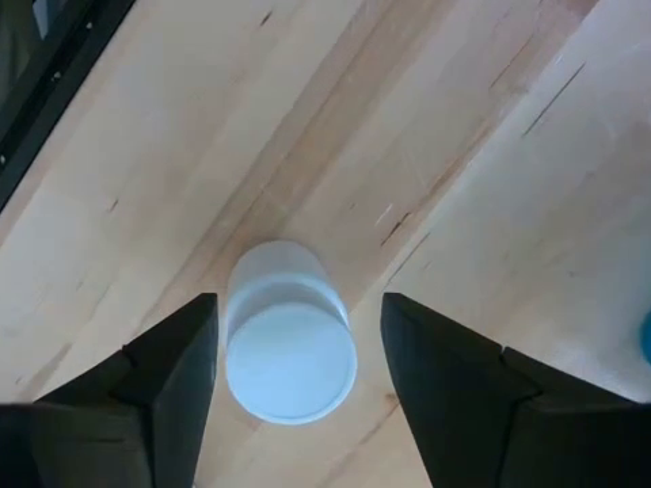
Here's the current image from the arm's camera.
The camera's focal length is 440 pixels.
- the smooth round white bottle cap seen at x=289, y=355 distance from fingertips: 0.4in.
